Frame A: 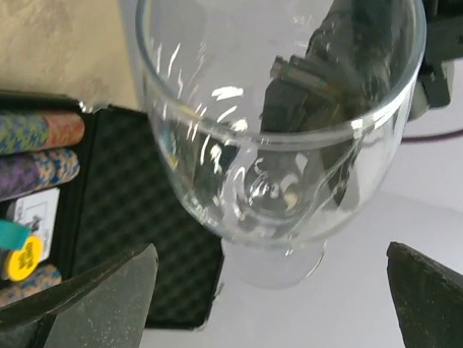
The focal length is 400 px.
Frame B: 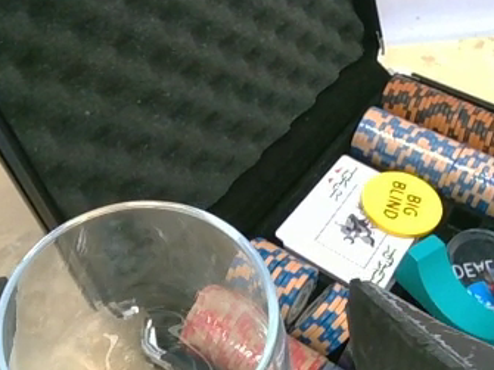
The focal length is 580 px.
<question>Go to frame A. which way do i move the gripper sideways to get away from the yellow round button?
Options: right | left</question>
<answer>right</answer>
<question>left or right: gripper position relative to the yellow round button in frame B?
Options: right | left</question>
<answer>left</answer>
